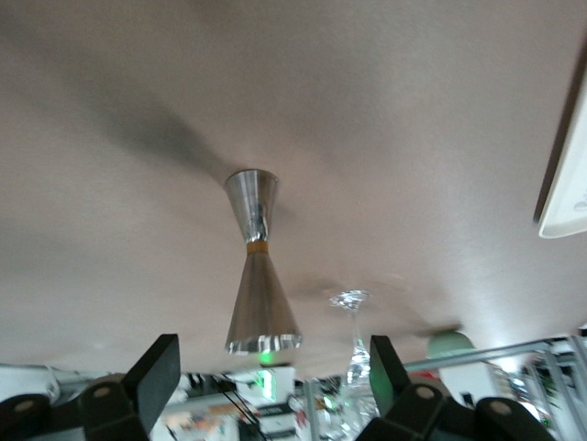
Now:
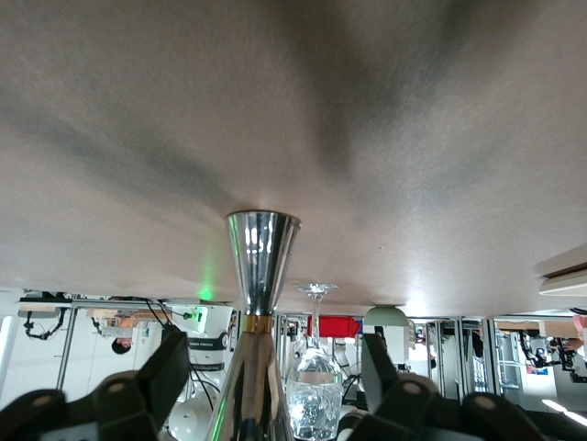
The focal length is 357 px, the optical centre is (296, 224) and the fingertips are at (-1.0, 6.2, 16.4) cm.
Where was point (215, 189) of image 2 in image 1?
[204, 152]
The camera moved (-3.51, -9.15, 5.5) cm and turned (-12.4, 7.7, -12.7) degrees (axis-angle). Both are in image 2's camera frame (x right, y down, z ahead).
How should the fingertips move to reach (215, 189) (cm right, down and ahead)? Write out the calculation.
Same point in image 1: (204, 152)
Lens distortion: small
With the camera's turn undone = (204, 152) rotated by (12.4, -7.7, 12.7) degrees = (171, 34)
Parallax in y = 34 - 189 = -155 px
Pixels from centre = 34 - 224 = -190 px
Depth = (focal length × move down - pixels from centre × move ahead) / parallax = (357 × (-9.15) - (-190) × 5.5) / (-155) = (-3266.55 - (-1045)) / (-155) = -2221.55 / (-155) = 14.3 cm
Right of the camera = (x - centre x) × depth / focal length = (215 - 296) × 14.3 / 357 = -3.2 cm
Down from the camera = (y - centre y) × depth / focal length = (189 - 224) × 14.3 / 357 = -1.4 cm
Offset = (right, down, depth) - fingertips = (-3.2, -1.4, 14.3) - (-1.0, 6.2, 16.4) = (-2.2, -7.6, -2.1) cm
Would closing now pinch that exact spot? no
